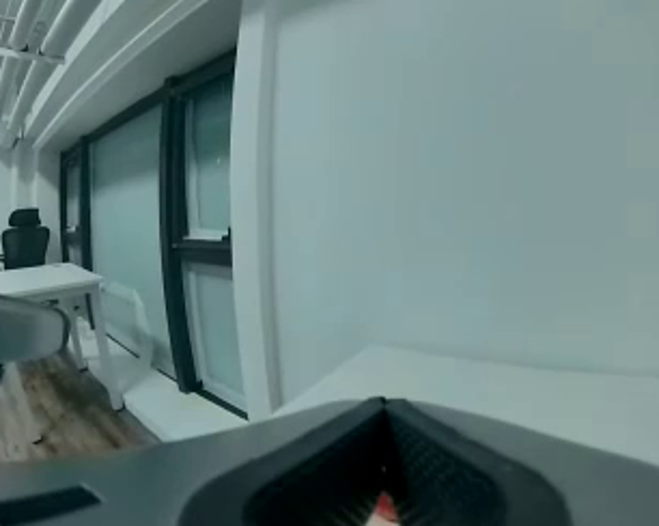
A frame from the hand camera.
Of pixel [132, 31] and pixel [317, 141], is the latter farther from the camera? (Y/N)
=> N
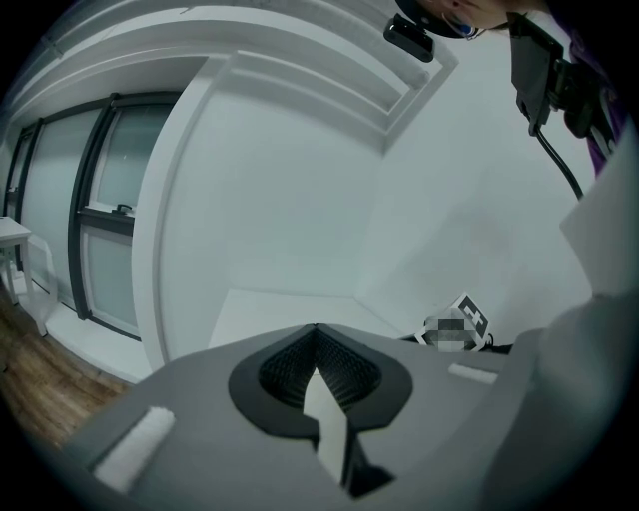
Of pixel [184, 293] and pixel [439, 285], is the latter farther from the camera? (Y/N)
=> N
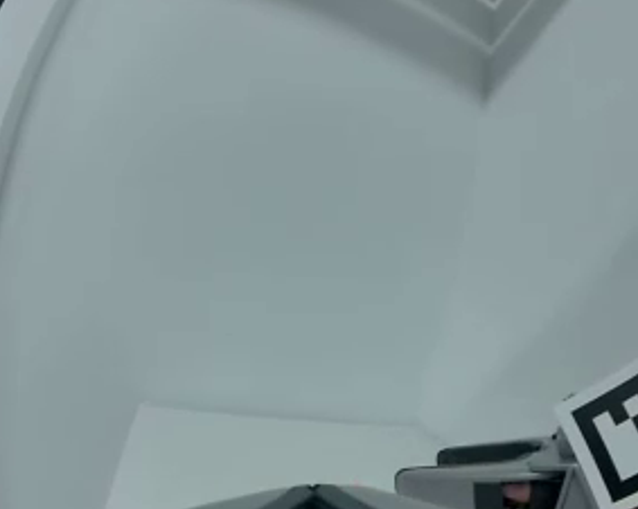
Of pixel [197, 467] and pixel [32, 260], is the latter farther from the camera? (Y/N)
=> Y
